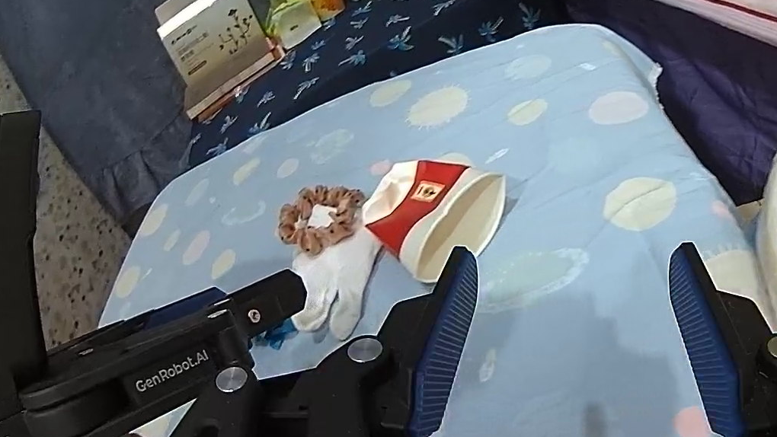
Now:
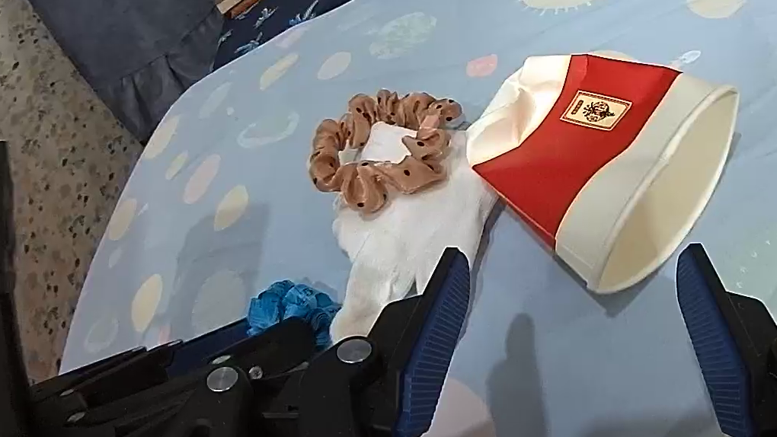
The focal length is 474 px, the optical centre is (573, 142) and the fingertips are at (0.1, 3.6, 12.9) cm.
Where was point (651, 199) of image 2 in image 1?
[443, 237]
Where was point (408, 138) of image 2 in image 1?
[332, 213]
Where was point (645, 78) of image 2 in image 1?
[452, 172]
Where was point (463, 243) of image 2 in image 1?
[361, 267]
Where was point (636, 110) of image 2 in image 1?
[444, 190]
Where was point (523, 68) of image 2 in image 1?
[393, 169]
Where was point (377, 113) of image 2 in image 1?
[315, 199]
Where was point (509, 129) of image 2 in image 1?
[384, 204]
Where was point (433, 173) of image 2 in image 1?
[346, 231]
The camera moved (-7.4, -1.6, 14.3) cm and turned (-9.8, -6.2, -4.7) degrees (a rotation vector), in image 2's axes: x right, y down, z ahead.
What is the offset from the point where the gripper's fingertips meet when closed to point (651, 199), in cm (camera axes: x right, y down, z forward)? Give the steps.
In image 1: (443, 237)
Lens distortion: small
Corrected for the turn = (443, 237) rotated by (9.8, 6.2, 4.7) degrees = (495, 145)
Shift in x = 495 - 651 = -156 px
Pixels from centre = 495 - 573 = -78 px
Depth = (focal length × move right - pixels from centre × move ahead) / shift = (474 × (-7.4) - (-78) × 14.3) / (-156) = (-3507.6 - (-1115.4)) / (-156) = -2392.2 / (-156) = 15.3 cm
Right of the camera = (x - centre x) × depth / focal length = (651 - 573) × 15.3 / 474 = 2.5 cm
Down from the camera = (y - centre y) × depth / focal length = (199 - 142) × 15.3 / 474 = 1.8 cm
Offset = (right, down, depth) - fingertips = (2.5, 1.8, 15.3) - (0.1, 3.6, 12.9) = (2.4, -1.8, 2.4) cm
Would closing now pinch that exact spot? no
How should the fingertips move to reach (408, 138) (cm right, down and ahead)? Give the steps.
In image 1: (332, 213)
Lens distortion: too large to triangulate
Depth ≈ 18.1 cm
Right of the camera ≈ -6.6 cm
Down from the camera ≈ -0.1 cm
Offset = (right, down, depth) - fingertips = (-6.6, -0.1, 18.1) - (0.1, 3.6, 12.9) = (-6.7, -3.7, 5.2) cm
Would closing now pinch that exact spot? no
